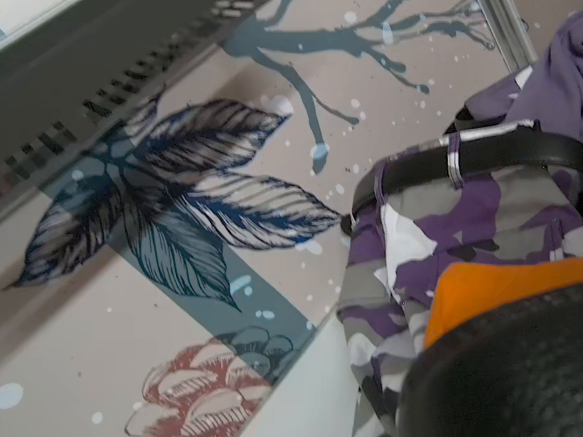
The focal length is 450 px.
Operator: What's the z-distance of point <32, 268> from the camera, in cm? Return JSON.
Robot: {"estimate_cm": 52.8}
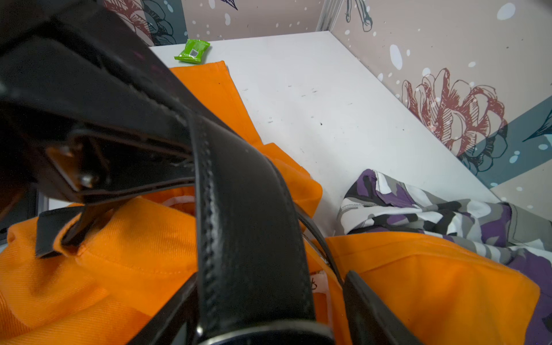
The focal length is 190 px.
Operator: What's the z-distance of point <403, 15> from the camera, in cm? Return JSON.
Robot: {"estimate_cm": 48.9}
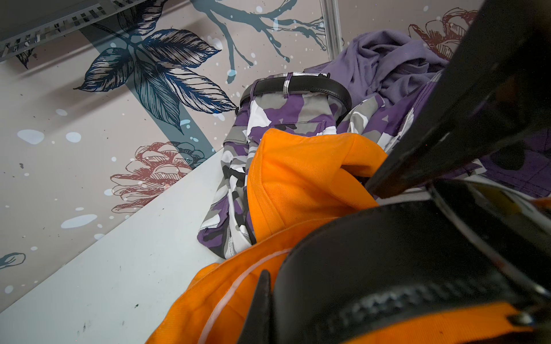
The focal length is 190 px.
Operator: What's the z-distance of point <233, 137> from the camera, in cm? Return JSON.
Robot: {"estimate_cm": 50.3}
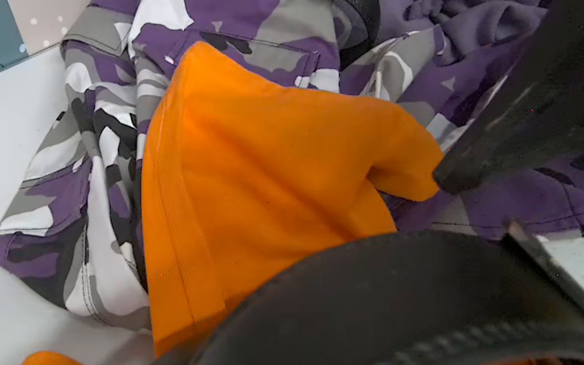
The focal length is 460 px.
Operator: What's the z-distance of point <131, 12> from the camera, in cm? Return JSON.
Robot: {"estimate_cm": 48.4}
